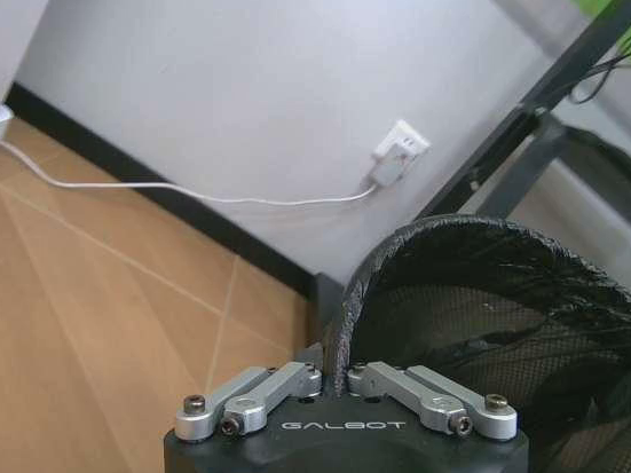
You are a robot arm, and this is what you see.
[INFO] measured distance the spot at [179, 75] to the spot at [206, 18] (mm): 111
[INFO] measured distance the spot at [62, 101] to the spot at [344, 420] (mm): 918
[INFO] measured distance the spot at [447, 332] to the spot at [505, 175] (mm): 496
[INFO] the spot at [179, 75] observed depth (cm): 84.3
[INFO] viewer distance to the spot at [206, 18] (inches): 31.8
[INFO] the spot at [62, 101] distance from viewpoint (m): 0.850
